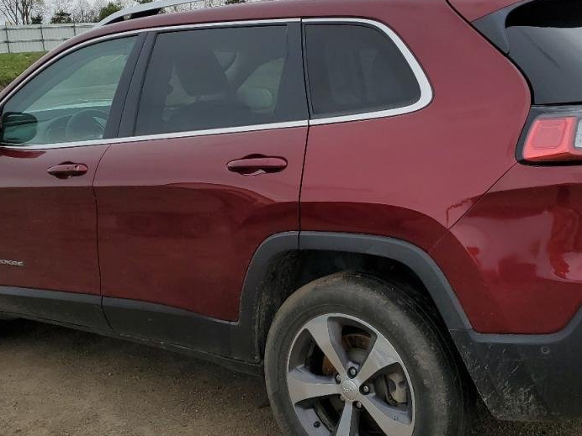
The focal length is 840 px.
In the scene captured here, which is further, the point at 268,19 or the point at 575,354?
the point at 268,19

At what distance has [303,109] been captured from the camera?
304 centimetres

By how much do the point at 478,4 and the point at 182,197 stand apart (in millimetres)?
1335

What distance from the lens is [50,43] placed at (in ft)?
158

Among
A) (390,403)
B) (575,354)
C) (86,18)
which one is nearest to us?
(575,354)

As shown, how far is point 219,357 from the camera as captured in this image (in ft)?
11.2

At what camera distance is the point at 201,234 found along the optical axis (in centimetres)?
327

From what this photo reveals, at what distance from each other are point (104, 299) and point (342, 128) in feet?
4.88

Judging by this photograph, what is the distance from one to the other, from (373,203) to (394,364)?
55 centimetres

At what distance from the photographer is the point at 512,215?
2.48m

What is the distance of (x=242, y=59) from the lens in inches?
131

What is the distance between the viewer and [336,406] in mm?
3114

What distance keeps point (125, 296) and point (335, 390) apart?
44.2 inches

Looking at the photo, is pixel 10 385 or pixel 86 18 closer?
pixel 10 385

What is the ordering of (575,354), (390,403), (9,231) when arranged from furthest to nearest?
(9,231)
(390,403)
(575,354)

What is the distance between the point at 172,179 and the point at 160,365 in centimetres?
143

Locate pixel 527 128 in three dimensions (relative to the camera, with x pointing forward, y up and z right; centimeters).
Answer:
(248, 27, 71)

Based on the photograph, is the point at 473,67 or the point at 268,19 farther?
the point at 268,19

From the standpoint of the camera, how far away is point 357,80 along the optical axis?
116 inches

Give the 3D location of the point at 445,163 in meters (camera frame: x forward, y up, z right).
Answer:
(2.60, 0.17, 0.48)

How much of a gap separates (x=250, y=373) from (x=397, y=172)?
1.18 meters

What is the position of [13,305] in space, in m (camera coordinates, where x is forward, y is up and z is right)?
(4.25, -0.44, -1.39)

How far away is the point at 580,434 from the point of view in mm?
3385
